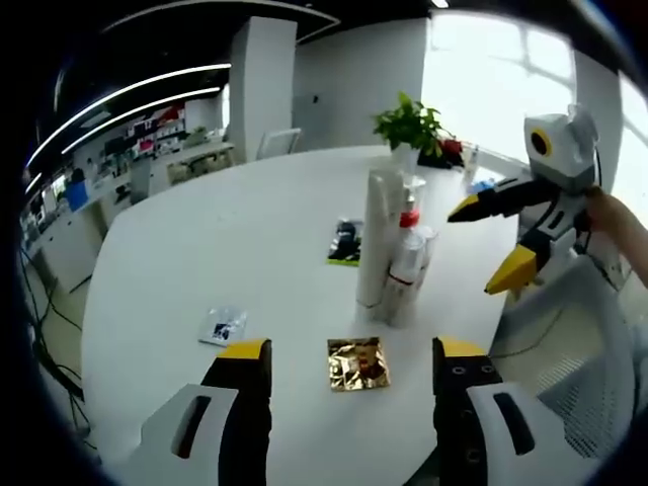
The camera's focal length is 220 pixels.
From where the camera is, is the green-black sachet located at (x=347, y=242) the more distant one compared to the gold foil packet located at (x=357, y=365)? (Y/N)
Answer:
Y
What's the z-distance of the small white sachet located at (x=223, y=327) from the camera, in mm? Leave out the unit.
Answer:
234
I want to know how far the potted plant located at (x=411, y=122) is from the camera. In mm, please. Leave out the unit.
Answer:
835
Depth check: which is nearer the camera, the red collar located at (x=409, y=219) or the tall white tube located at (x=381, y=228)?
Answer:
tall white tube
